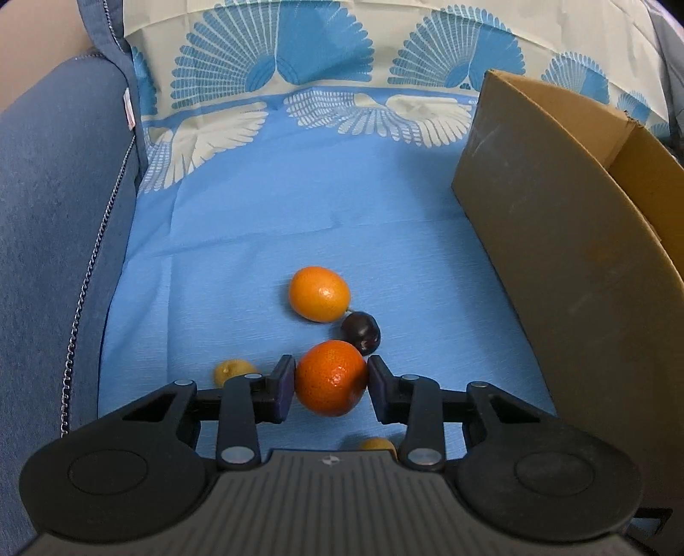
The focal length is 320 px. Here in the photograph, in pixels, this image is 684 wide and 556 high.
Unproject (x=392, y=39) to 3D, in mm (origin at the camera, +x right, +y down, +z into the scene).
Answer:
(81, -337, 332)

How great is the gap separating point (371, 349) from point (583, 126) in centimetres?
34.4

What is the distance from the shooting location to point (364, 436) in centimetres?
17.6

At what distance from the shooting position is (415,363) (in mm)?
203

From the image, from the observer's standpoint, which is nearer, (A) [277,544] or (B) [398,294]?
(A) [277,544]

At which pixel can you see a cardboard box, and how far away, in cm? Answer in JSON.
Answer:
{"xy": [556, 256], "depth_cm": 17.5}

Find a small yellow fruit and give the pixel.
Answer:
(233, 371)

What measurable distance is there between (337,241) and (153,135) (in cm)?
31.4

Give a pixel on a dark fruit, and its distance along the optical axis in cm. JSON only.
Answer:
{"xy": [361, 333], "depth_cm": 19.3}

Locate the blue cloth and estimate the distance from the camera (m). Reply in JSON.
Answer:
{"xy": [257, 222], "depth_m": 0.264}

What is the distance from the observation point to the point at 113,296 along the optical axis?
0.228 metres

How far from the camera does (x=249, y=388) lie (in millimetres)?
96

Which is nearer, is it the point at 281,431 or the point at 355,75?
the point at 281,431

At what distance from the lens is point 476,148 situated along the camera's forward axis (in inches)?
9.52

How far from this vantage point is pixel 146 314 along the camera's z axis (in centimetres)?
21.6

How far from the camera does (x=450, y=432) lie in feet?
0.572

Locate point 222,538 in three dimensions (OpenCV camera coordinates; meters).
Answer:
(-0.017, 0.039, 0.036)

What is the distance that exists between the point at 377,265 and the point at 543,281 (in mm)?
128

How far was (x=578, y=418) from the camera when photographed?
0.513ft

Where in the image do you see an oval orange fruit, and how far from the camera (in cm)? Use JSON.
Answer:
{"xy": [319, 293], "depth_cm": 20.0}

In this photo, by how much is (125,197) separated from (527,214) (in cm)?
36.9

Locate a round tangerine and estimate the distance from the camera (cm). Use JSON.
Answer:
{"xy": [331, 379], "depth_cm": 13.6}

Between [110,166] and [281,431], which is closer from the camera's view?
[281,431]
